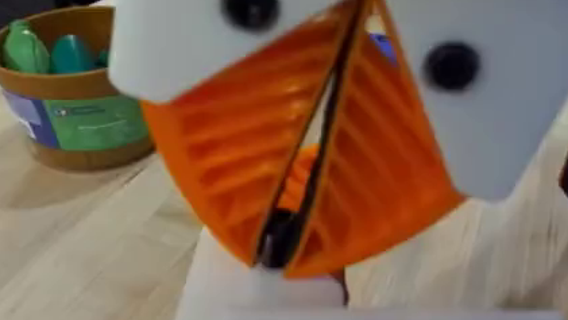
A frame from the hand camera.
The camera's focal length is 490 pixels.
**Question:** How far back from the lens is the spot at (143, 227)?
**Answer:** 39.3cm.

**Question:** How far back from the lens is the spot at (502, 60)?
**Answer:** 10.2cm.

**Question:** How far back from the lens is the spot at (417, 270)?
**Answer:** 35.0cm.

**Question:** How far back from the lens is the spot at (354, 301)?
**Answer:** 33.2cm.

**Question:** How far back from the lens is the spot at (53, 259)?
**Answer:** 37.2cm.

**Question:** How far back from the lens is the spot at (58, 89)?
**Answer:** 38.2cm.

